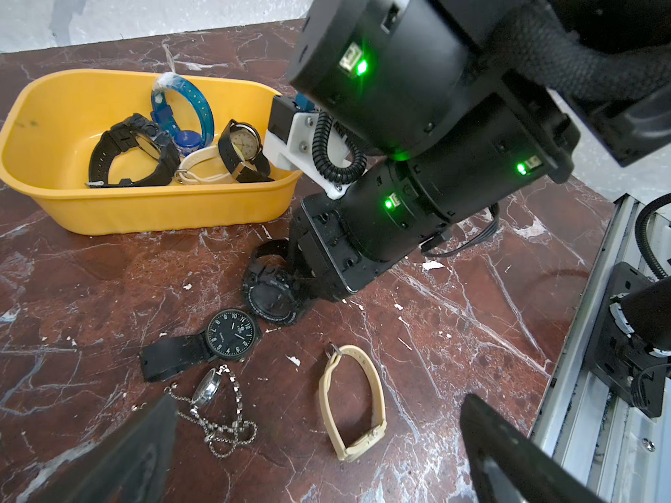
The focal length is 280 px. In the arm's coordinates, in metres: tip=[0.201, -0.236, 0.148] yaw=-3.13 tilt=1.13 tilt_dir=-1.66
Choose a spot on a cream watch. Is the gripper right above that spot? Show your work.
Cream watch: at (351, 400)
Where the gripper would land: (280, 446)
Error right in the picture ≈ 0.056 m
Error up in the picture ≈ 0.030 m
Picture right, in the arm's axes = (cos(yaw), sin(yaw)) = (cos(-3.13), sin(-3.13)) = (-1.000, -0.012)
Picture up, in the arm's axes = (-sin(yaw), cos(yaw)) = (0.012, -1.000)
Move = error right × picture right + error up × picture up = 0.056 × (-1.000, -0.012) + 0.030 × (0.012, -1.000) = (-0.056, -0.031) m
New position = tip + move = (0.201, -0.236) + (-0.056, -0.031) = (0.145, -0.267) m
Length of the move = √((-0.056)² + (-0.031)²) = 0.064 m
Lined up (within 0.02 m)? 0.064 ≥ 0.02, so no
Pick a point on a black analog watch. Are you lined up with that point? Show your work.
Black analog watch: at (233, 335)
Where the gripper would land: (280, 446)
Error right in the picture ≈ -0.045 m
Error up in the picture ≈ 0.071 m
Picture right, in the arm's axes = (cos(yaw), sin(yaw)) = (cos(-3.13), sin(-3.13)) = (-1.000, -0.012)
Picture up, in the arm's axes = (-sin(yaw), cos(yaw)) = (0.012, -1.000)
Move = error right × picture right + error up × picture up = -0.045 × (-1.000, -0.012) + 0.071 × (0.012, -1.000) = (0.046, -0.070) m
New position = tip + move = (0.201, -0.236) + (0.046, -0.070) = (0.247, -0.306) m
Length of the move = √(0.046² + (-0.070)²) = 0.084 m
Lined up (within 0.02 m)? 0.084 ≥ 0.02, so no
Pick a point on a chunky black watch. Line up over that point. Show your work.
Chunky black watch: at (269, 301)
Where the gripper would land: (280, 446)
Error right in the picture ≈ -0.020 m
Error up in the picture ≈ 0.094 m
Picture right, in the arm's axes = (cos(yaw), sin(yaw)) = (cos(-3.13), sin(-3.13)) = (-1.000, -0.012)
Picture up, in the arm's axes = (-sin(yaw), cos(yaw)) = (0.012, -1.000)
Move = error right × picture right + error up × picture up = -0.020 × (-1.000, -0.012) + 0.094 × (0.012, -1.000) = (0.021, -0.094) m
New position = tip + move = (0.201, -0.236) + (0.021, -0.094) = (0.222, -0.330) m
Length of the move = √(0.021² + (-0.094)²) = 0.096 m
Already lined up (within 0.02 m)? 0.096 ≥ 0.02, so no
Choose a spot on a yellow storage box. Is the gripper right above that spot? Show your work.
Yellow storage box: at (50, 204)
Where the gripper would land: (280, 446)
Error right in the picture ≈ -0.190 m
Error up in the picture ≈ 0.137 m
Picture right, in the arm's axes = (cos(yaw), sin(yaw)) = (cos(-3.13), sin(-3.13)) = (-1.000, -0.012)
Picture up, in the arm's axes = (-sin(yaw), cos(yaw)) = (0.012, -1.000)
Move = error right × picture right + error up × picture up = -0.190 × (-1.000, -0.012) + 0.137 × (0.012, -1.000) = (0.192, -0.135) m
New position = tip + move = (0.201, -0.236) + (0.192, -0.135) = (0.393, -0.371) m
Length of the move = √(0.192² + (-0.135)²) = 0.235 m
Lined up (within 0.02 m)? 0.235 ≥ 0.02, so no
